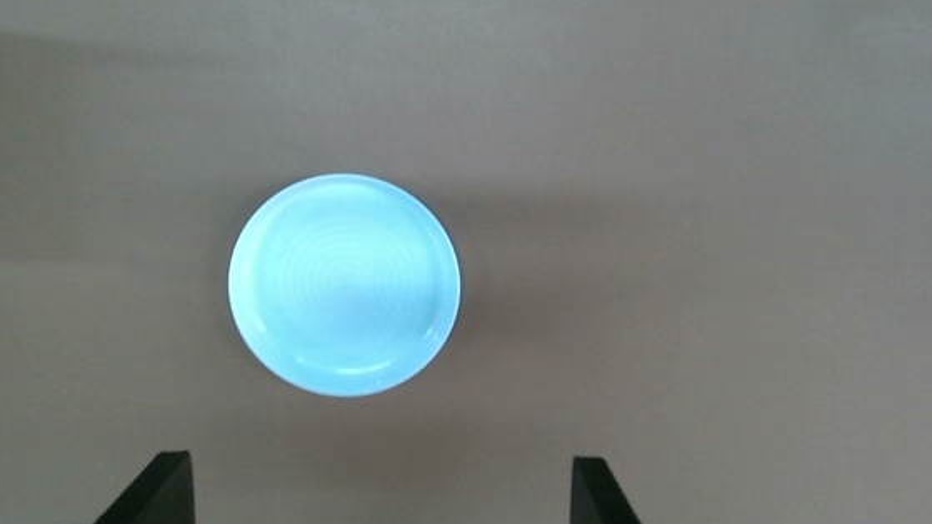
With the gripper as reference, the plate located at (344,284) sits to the left.
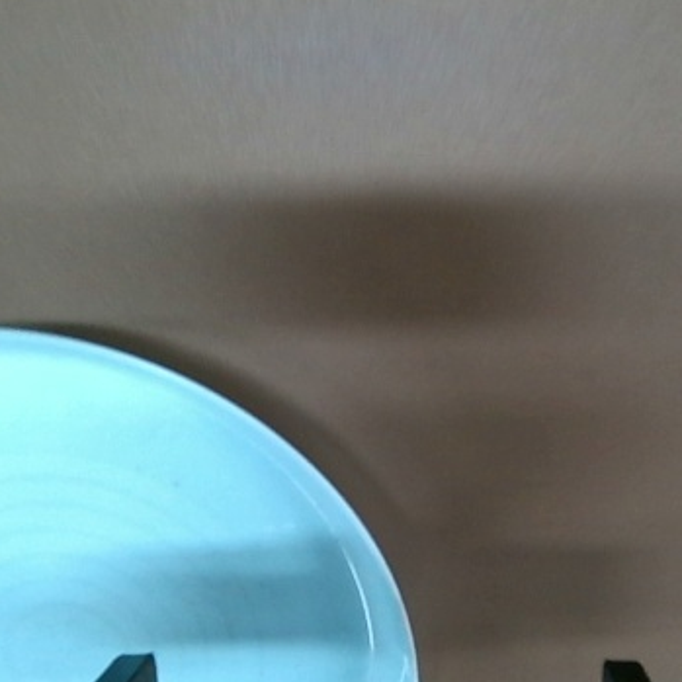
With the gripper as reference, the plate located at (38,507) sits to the left.
